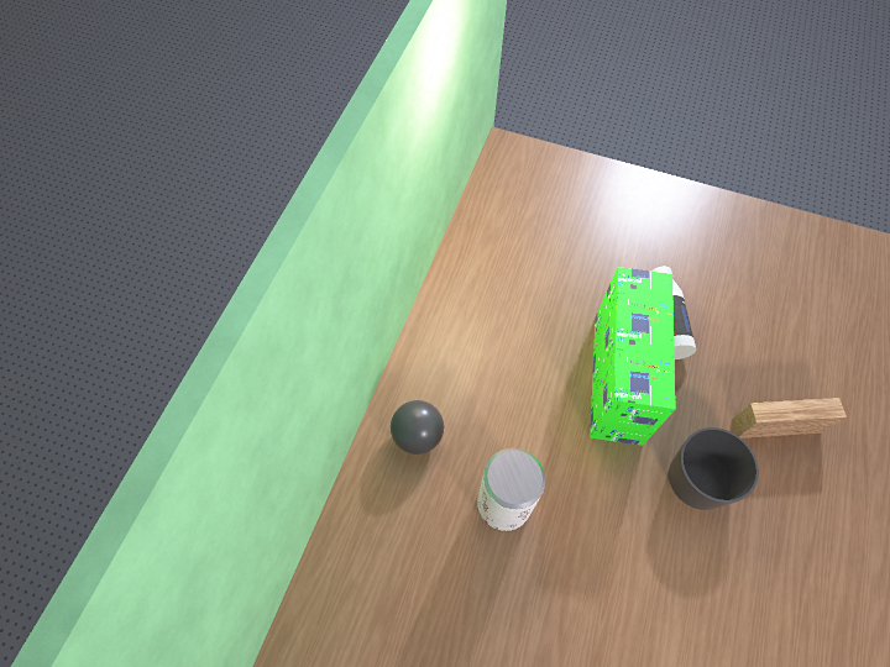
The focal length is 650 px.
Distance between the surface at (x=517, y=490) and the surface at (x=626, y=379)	179 mm
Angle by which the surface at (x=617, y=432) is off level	90°
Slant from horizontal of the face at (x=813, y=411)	2°
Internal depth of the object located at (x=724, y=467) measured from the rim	61 mm
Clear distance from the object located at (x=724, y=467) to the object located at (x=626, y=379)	33 mm
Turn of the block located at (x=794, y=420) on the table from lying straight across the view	4°
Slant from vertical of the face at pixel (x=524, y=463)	90°
